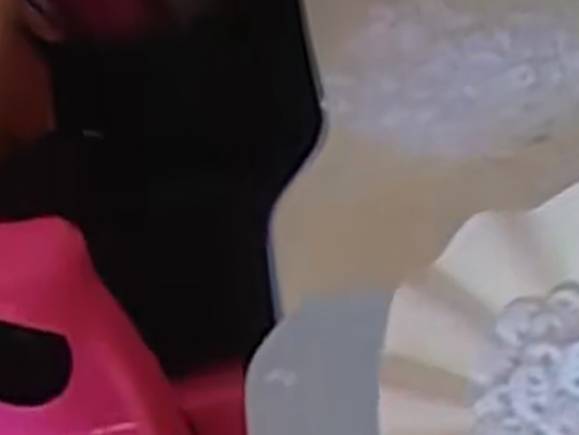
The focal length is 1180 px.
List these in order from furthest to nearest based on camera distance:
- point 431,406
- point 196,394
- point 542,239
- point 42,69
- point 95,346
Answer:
1. point 42,69
2. point 196,394
3. point 95,346
4. point 542,239
5. point 431,406

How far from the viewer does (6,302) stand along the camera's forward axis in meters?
0.687

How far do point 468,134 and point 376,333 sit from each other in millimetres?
311

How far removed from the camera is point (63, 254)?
2.249ft

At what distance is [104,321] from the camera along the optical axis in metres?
0.749

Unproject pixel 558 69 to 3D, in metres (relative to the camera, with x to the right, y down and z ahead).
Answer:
(0.157, -0.086, 0.686)

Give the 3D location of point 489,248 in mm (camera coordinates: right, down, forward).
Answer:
(74, 11, 433)

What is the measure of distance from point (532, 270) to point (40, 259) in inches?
13.55

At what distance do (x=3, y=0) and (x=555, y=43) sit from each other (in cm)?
40.0

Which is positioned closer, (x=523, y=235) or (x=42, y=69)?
(x=523, y=235)

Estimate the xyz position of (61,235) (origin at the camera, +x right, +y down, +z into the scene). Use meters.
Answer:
(-0.129, 0.011, 0.689)

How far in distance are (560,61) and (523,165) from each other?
0.290 ft

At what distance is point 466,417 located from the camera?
0.379 meters

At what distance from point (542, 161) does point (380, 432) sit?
12.53 inches

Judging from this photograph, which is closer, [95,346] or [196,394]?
[95,346]

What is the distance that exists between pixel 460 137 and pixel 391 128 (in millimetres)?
48

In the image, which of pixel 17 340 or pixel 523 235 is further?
pixel 17 340

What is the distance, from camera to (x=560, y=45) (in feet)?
2.246

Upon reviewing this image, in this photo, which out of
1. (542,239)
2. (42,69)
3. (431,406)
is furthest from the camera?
(42,69)

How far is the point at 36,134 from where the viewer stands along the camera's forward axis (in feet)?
3.765

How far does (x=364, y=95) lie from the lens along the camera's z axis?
2.410 feet

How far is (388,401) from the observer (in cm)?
37.1

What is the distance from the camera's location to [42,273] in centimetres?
68.7
